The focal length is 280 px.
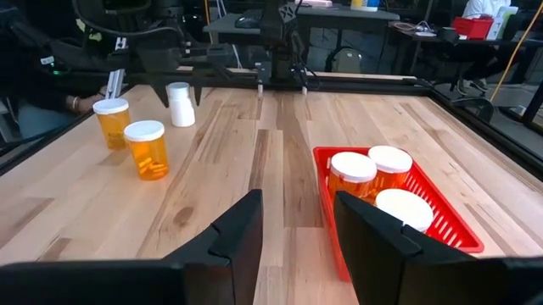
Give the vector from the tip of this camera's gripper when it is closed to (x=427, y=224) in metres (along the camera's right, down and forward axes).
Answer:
(0.106, 0.036, 0.103)

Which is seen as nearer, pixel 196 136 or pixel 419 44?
pixel 196 136

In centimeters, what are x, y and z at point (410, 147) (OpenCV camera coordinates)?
(22.2, -1.0, 45.6)

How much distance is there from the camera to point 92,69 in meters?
0.67

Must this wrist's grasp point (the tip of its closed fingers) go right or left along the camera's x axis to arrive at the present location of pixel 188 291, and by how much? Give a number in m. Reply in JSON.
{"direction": "left", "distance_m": 0.023}

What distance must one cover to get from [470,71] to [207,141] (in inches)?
109.62

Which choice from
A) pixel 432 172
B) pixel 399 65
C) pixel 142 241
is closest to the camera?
pixel 142 241

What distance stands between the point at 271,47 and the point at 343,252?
61.1 centimetres

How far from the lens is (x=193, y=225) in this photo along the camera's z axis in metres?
0.29

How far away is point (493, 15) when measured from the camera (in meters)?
2.04

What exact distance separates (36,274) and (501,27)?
2.83 meters

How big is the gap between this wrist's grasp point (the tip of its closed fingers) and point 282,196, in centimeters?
22.9

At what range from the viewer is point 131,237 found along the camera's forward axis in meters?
0.27

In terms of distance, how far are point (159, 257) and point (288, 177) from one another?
182 mm

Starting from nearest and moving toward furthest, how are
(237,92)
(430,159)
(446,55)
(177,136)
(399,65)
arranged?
(430,159)
(177,136)
(237,92)
(446,55)
(399,65)

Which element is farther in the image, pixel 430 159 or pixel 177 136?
pixel 177 136

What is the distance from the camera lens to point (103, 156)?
0.40m

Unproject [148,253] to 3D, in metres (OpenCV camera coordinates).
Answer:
(-0.120, 0.094, 0.258)

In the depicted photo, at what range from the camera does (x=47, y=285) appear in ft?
0.12

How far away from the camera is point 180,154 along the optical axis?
0.41 meters

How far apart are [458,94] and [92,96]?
2.928ft

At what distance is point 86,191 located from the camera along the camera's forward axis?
32.9 centimetres

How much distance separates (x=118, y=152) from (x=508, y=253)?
19.59 inches

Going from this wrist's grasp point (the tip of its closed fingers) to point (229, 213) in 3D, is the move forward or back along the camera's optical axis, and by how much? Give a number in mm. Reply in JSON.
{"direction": "back", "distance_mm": 26}

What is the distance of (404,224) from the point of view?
0.07 meters

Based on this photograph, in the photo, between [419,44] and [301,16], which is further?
[419,44]

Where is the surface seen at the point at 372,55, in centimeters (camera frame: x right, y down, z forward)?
(105.7, -109.0, 303.9)
